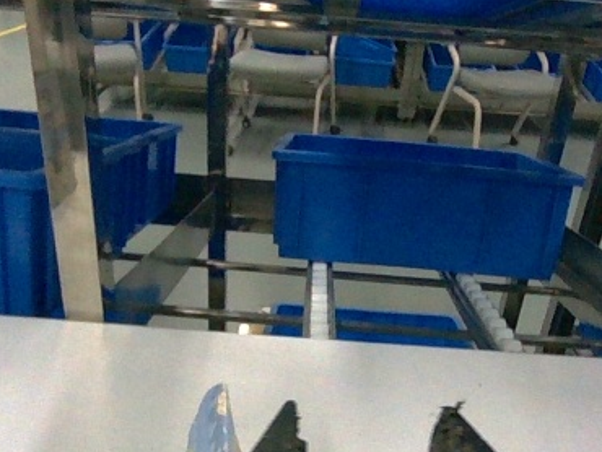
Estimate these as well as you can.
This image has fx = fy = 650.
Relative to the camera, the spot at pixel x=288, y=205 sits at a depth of 1018 mm.
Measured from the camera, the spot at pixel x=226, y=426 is 283 mm away.
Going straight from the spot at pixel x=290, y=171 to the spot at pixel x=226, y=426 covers 737 mm.
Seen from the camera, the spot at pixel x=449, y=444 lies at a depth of 87 mm.
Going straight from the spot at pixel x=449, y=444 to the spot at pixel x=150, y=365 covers 502 mm.
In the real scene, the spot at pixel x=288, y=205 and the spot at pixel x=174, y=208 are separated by 368 mm, point to point.
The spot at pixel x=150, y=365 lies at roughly 558 mm from the camera.
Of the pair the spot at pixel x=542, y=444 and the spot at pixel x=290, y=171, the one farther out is the spot at pixel x=290, y=171.
